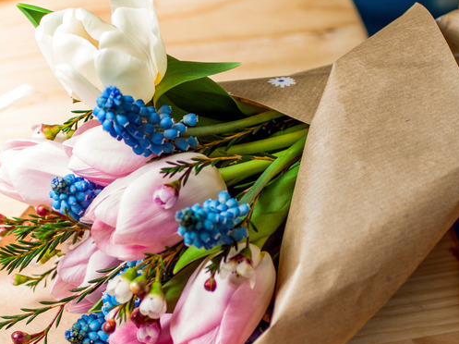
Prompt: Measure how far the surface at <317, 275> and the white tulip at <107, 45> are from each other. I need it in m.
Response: Looks like 0.135 m.

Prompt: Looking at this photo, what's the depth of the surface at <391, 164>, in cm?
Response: It's about 40.2 cm away.

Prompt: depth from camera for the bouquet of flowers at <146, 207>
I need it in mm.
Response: 377 mm from the camera.

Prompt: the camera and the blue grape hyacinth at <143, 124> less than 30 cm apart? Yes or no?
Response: No

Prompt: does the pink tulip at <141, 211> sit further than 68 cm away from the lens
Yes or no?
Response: No

